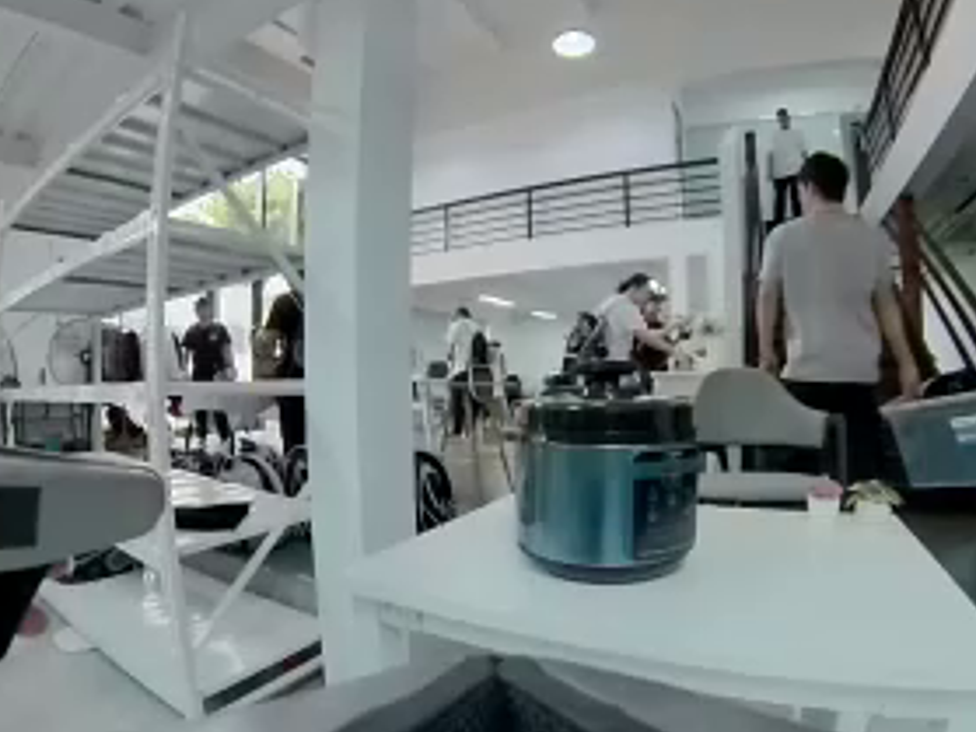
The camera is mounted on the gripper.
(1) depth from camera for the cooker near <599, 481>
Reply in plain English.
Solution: Approximately 24.1 inches.
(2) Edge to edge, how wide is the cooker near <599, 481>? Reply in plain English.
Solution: My estimate is 8.9 inches.
